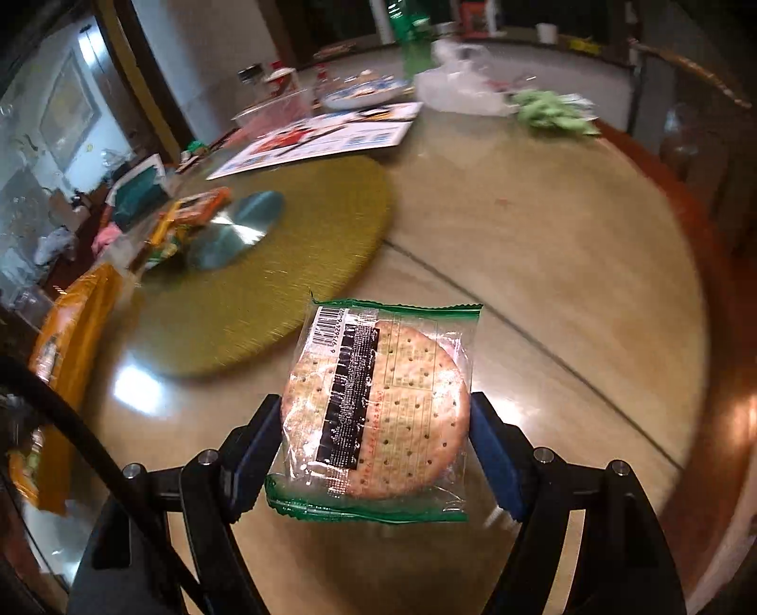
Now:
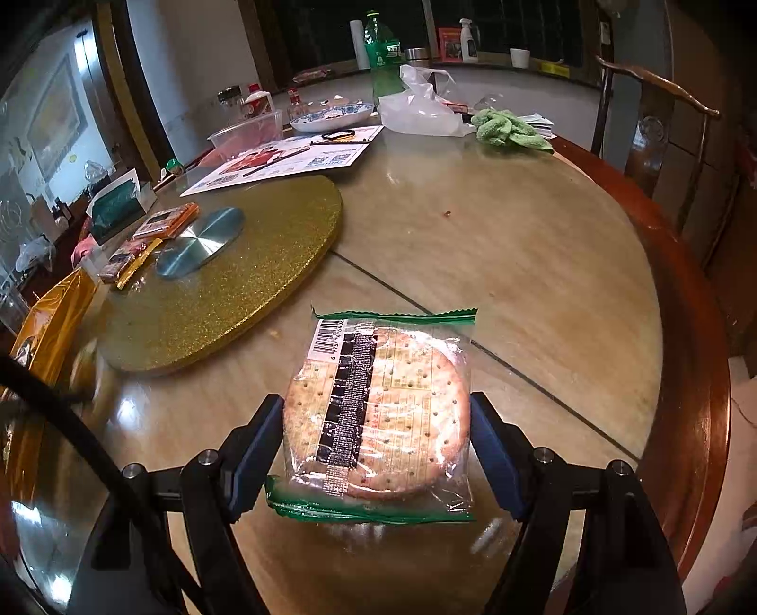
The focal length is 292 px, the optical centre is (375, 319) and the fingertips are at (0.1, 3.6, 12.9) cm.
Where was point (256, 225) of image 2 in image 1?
[297, 211]
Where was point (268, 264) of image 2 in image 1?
[315, 255]
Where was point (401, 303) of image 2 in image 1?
[465, 300]
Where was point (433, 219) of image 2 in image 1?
[487, 207]
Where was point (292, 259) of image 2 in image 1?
[341, 249]
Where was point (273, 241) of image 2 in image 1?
[318, 228]
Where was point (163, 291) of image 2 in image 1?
[199, 284]
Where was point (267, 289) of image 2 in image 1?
[316, 282]
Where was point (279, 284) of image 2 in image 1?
[330, 276]
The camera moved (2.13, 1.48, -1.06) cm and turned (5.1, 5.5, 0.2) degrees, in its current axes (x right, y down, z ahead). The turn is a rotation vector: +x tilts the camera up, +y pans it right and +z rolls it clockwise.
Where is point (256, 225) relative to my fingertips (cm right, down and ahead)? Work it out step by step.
Same point in image 1: (297, 211)
Lens distortion: too large to triangulate
Estimated depth ~ 26.2 cm
Right of the camera ~ -11.8 cm
Down from the camera ~ -9.3 cm
Offset = (right, down, depth) - fingertips = (-11.8, -9.3, 26.2) - (0.1, 3.6, 12.9) = (-11.9, -12.9, 13.3) cm
If I closed now, would that point be between the fingertips? no
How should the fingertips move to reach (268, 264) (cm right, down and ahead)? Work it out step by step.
Same point in image 1: (315, 255)
Lens distortion: too large to triangulate
Estimated depth ~ 21.9 cm
Right of the camera ~ -8.5 cm
Down from the camera ~ -4.4 cm
Offset = (right, down, depth) - fingertips = (-8.5, -4.4, 21.9) - (0.1, 3.6, 12.9) = (-8.6, -8.0, 9.0) cm
If I closed now, would that point be between the fingertips? no
